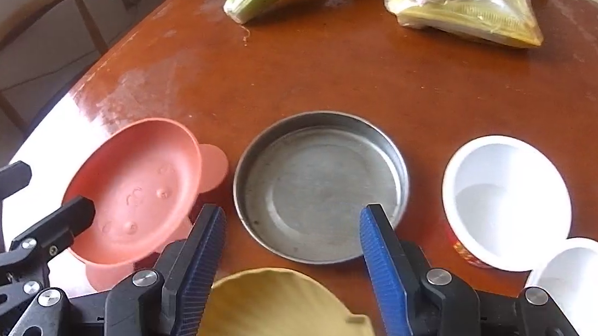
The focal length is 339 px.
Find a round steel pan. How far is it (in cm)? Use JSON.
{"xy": [321, 183], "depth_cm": 28.1}
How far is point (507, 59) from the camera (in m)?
0.365
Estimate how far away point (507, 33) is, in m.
0.347
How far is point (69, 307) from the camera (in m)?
0.062
